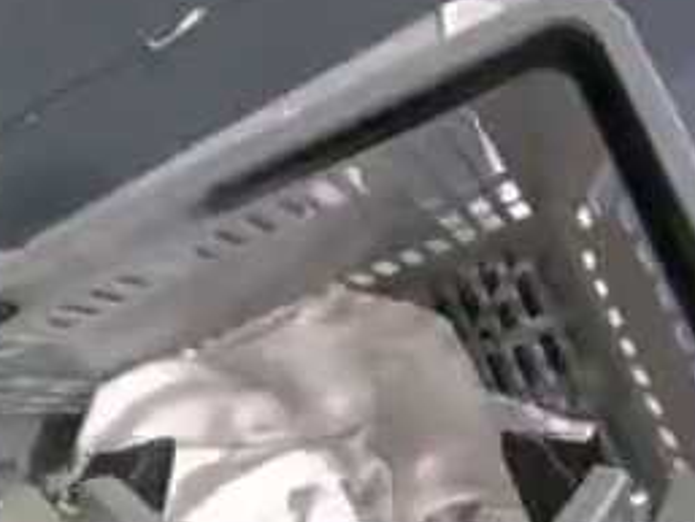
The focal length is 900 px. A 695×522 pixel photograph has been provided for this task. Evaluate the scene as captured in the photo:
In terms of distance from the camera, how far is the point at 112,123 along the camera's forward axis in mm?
564

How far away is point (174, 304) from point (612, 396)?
0.219m

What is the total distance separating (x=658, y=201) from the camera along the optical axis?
0.268m

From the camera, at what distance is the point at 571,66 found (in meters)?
0.288

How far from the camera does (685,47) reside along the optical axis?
0.463m

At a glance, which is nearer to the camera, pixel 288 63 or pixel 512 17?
pixel 512 17

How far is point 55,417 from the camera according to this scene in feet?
1.642

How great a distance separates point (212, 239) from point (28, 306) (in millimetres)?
78

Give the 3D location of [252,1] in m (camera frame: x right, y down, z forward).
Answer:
(-0.058, -0.158, 0.540)

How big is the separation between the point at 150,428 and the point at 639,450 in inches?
9.52

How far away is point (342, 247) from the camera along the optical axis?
402 millimetres

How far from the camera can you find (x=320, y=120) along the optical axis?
296 mm

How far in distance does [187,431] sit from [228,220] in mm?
156

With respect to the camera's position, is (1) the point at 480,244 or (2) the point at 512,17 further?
(1) the point at 480,244

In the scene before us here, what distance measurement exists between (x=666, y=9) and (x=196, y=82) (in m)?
0.272

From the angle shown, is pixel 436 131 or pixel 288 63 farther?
pixel 288 63

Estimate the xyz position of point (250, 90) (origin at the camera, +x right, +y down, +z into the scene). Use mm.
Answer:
(-59, -103, 536)

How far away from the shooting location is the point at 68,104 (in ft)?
1.887

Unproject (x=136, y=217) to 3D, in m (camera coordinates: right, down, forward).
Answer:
(-0.075, -0.015, 0.312)

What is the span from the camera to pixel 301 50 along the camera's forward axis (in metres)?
0.528

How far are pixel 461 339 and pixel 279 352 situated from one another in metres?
0.094
